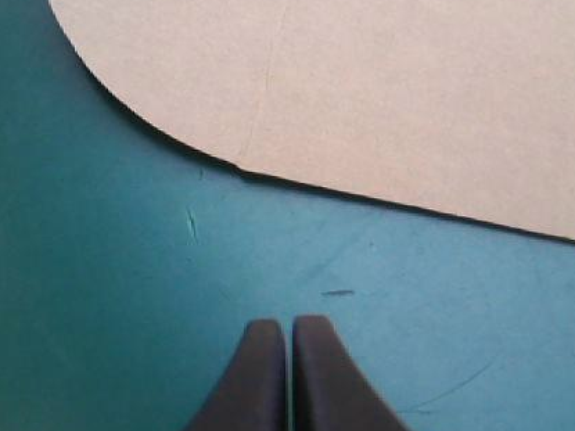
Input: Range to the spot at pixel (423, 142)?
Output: 21.6 centimetres.
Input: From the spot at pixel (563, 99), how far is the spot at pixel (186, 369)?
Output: 14.5 centimetres.
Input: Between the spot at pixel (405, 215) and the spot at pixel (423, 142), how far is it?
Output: 2.4 centimetres.
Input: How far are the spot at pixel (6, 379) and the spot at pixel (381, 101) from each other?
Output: 14.4 centimetres.
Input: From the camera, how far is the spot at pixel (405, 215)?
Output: 21.5 centimetres.
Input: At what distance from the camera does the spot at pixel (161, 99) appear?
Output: 22.9 centimetres.
